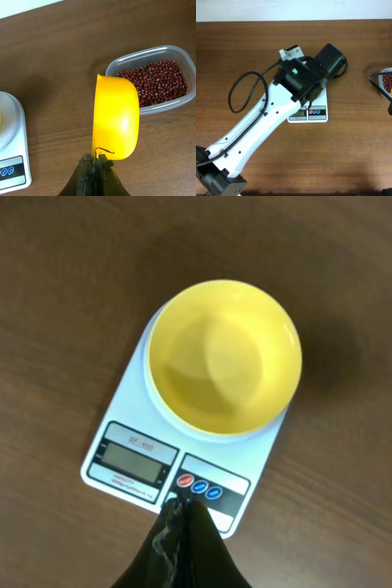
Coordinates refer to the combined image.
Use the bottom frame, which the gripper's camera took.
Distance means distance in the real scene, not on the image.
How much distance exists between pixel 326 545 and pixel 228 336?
23.4 centimetres

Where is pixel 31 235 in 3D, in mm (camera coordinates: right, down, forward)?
(-159, -150, 337)

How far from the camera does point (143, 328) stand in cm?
34.6

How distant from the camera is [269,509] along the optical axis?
0.351 metres

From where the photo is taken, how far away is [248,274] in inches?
14.46

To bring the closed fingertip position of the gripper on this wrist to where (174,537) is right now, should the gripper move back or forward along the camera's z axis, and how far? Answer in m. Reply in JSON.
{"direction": "back", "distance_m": 0.025}

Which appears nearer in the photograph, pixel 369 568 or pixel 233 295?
pixel 233 295

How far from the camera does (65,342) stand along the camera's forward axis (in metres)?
0.334

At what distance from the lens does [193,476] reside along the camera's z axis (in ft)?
1.058

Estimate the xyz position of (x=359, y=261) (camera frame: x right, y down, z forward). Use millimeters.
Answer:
(180, -143, 389)

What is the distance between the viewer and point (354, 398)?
37.5 centimetres

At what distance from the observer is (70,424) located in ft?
1.078

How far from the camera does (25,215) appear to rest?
337 millimetres

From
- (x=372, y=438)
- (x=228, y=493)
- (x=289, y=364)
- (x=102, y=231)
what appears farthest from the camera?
(x=372, y=438)

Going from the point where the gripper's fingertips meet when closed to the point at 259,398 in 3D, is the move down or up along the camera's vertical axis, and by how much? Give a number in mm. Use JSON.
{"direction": "up", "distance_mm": 29}

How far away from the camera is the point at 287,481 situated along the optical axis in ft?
1.169

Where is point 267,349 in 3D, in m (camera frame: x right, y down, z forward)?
(0.062, -0.036, 0.308)

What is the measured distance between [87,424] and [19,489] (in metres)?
0.083

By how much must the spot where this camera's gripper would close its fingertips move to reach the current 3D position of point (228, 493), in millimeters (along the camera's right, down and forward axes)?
(32, 60, 231)

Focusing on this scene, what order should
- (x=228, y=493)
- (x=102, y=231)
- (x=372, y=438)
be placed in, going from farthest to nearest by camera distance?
(x=372, y=438) → (x=102, y=231) → (x=228, y=493)

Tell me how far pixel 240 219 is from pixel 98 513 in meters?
0.328

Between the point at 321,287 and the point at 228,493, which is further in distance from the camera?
the point at 321,287

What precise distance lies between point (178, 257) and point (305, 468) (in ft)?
0.821

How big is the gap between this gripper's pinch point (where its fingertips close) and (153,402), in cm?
22.2

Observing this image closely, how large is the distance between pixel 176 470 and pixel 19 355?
182mm

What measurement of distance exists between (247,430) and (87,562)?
0.646 ft

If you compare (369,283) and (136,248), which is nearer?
(136,248)
